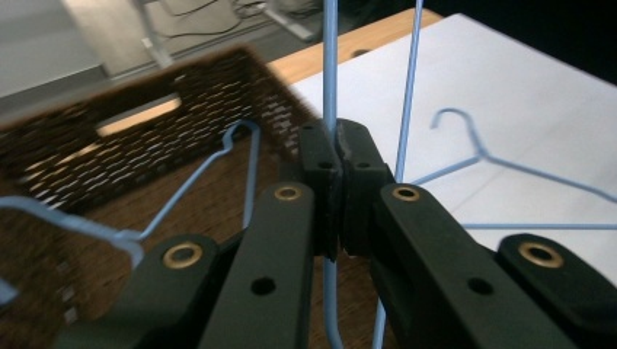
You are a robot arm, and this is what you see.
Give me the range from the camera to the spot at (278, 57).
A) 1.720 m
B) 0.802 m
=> A
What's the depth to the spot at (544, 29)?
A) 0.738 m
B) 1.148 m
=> A
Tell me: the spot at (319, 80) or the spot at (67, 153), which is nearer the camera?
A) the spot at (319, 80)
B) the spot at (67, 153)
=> B
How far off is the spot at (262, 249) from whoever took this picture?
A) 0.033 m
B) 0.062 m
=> B
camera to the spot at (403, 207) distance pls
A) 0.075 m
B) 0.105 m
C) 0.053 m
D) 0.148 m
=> A
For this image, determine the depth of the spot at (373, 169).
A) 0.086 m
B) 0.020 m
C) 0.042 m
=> A
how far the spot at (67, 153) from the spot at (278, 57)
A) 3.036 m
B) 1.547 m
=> B
